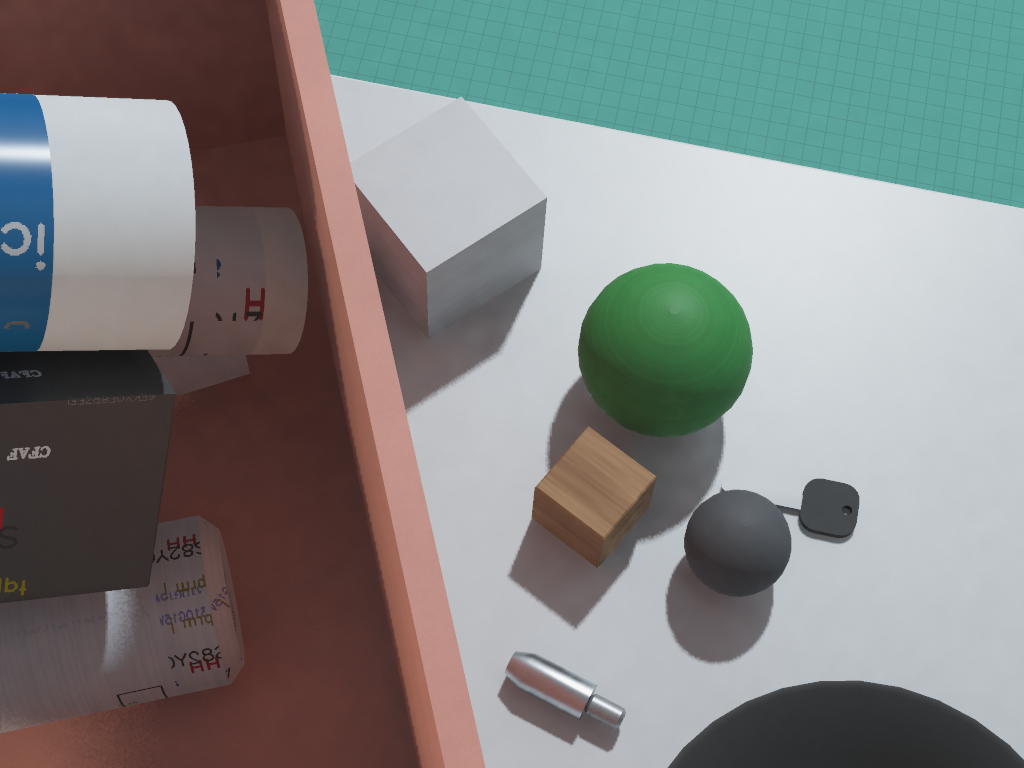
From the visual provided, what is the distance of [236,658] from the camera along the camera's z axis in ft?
2.081

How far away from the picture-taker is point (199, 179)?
29.88 inches

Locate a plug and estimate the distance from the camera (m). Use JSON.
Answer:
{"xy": [561, 688], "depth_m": 0.660}

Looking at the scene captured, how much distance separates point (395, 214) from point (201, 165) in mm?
113

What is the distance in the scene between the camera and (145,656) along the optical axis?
61.9 centimetres

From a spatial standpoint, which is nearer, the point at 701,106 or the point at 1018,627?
the point at 1018,627

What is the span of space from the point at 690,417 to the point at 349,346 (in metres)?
0.192

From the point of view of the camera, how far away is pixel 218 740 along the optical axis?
65.9 cm

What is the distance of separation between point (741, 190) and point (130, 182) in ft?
1.066

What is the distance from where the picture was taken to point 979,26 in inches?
64.08

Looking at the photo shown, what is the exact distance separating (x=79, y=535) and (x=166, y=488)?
137 mm

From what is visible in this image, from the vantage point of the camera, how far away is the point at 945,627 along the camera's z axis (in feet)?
2.258

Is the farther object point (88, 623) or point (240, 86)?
point (240, 86)

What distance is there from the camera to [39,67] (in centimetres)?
69.1

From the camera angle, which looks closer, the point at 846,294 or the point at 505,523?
the point at 505,523

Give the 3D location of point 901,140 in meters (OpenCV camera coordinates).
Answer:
(0.337, -0.211, 1.574)

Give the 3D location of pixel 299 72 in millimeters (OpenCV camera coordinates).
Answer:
(-61, -90, 523)

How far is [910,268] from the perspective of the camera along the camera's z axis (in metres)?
0.754
